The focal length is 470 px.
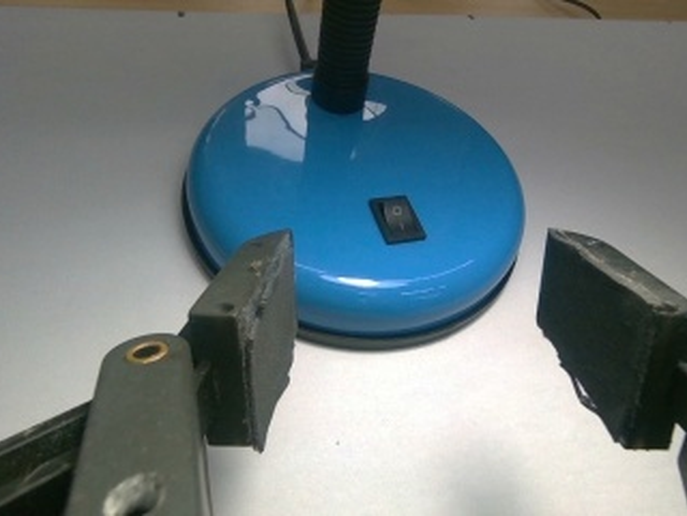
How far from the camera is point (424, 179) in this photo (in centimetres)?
18.4

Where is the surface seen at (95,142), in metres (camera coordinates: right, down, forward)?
(-0.108, -0.050, 0.210)

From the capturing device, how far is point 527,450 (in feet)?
0.48

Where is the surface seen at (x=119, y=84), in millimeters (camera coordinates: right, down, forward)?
(-111, -86, 237)

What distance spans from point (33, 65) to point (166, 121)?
7.7 cm

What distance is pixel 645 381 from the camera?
0.07m

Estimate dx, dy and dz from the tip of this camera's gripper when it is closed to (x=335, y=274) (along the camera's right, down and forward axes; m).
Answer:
(-0.019, 0.003, 0.043)

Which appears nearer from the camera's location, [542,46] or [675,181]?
[675,181]

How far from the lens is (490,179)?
0.621 ft

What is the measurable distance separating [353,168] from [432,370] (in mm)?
82

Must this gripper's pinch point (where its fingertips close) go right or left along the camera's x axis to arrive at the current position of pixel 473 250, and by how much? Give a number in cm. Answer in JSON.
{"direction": "right", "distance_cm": 3.0}

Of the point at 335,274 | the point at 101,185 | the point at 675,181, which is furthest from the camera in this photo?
the point at 675,181

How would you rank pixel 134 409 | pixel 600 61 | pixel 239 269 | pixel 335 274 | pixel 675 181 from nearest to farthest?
pixel 134 409, pixel 239 269, pixel 335 274, pixel 675 181, pixel 600 61

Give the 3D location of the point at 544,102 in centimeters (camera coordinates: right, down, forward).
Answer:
(12.3, -9.5, 27.7)

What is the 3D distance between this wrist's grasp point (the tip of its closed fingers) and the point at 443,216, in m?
0.07

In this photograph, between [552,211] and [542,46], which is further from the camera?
[542,46]

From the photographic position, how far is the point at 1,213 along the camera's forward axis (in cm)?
18.1

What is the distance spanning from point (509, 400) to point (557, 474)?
26 millimetres

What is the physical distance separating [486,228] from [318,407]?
0.09 meters

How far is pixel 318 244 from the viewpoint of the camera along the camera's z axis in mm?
160

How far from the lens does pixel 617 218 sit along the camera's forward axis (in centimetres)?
22.2

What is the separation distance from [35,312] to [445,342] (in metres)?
0.14

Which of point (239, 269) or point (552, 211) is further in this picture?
point (552, 211)

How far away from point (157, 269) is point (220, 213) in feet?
0.11

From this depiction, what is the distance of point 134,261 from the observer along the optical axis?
174 mm

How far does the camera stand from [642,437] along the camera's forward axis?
7.3 cm

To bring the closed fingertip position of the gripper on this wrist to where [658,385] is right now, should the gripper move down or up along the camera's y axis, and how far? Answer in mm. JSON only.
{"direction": "down", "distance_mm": 18}
